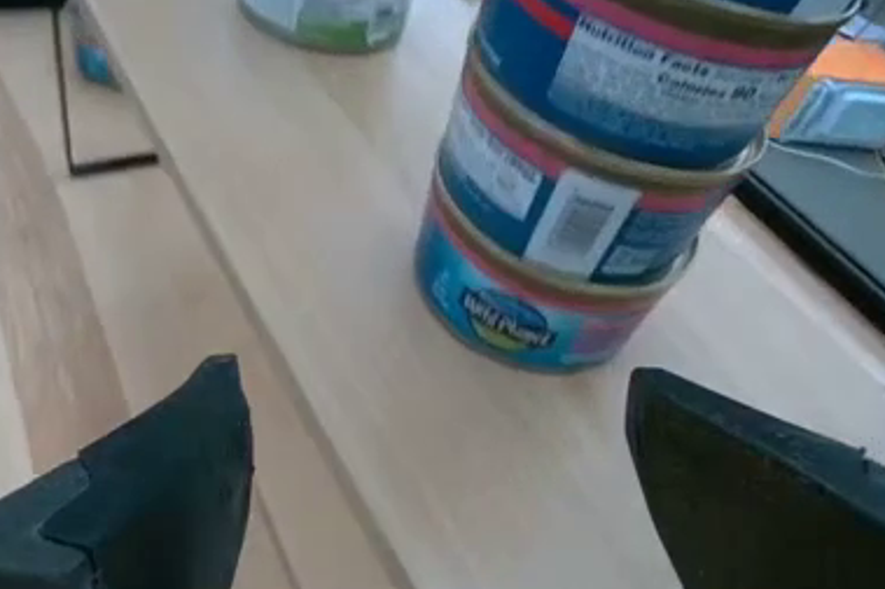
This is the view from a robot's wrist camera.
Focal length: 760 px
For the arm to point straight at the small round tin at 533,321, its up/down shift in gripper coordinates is 37 mm down.
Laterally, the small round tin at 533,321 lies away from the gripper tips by 34 mm right.
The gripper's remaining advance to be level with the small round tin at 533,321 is 105 mm.
